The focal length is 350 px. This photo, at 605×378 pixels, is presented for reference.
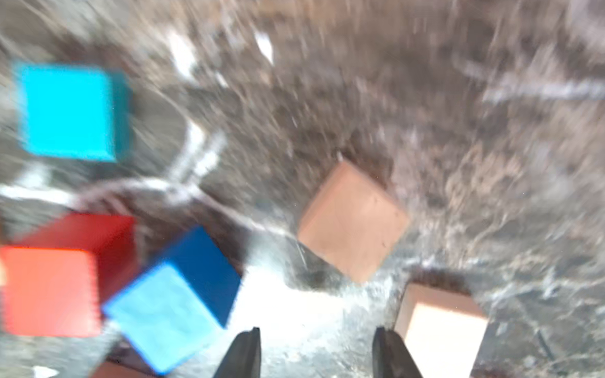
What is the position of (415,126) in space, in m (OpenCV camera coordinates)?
(0.044, -0.023, 0.132)

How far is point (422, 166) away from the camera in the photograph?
0.445 ft

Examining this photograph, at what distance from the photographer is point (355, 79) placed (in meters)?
0.128

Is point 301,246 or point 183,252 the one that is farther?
point 301,246

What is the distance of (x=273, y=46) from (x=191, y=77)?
3.3 centimetres

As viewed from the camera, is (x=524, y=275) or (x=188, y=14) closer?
(x=188, y=14)

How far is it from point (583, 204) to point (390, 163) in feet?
0.264

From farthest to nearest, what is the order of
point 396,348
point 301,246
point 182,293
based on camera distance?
1. point 301,246
2. point 182,293
3. point 396,348

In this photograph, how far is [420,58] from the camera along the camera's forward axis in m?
0.125

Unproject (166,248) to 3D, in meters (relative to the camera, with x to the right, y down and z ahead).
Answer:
(-0.056, 0.022, 0.148)

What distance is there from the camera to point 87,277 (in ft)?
0.387

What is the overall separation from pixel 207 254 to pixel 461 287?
0.105 metres

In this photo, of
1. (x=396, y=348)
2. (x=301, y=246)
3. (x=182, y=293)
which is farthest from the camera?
(x=301, y=246)

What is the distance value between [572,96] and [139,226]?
0.581 ft

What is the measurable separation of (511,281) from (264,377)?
0.114 meters

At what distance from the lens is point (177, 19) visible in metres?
0.124

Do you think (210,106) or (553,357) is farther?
(553,357)

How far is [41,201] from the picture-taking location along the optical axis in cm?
14.4

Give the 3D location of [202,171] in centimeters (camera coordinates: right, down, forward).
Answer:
(-4.0, -0.7, 13.9)

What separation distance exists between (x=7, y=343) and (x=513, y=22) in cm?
24.2

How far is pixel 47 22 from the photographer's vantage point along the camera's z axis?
4.95 inches

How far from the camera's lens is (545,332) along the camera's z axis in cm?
15.3

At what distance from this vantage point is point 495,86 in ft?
0.415
